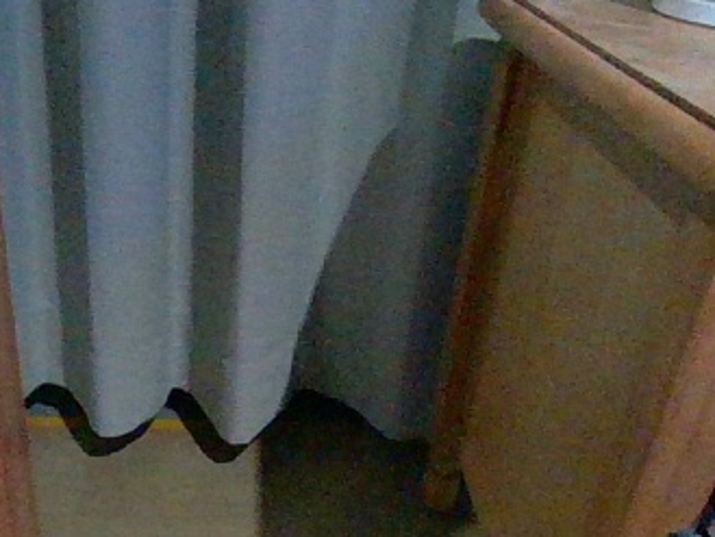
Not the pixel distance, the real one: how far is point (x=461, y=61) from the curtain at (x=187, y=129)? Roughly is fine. 25 centimetres
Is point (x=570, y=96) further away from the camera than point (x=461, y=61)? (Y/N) N
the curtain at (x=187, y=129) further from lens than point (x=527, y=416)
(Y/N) Y
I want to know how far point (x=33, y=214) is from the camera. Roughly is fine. 79 centimetres
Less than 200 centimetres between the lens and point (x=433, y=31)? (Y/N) Y
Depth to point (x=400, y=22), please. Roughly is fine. 78 centimetres
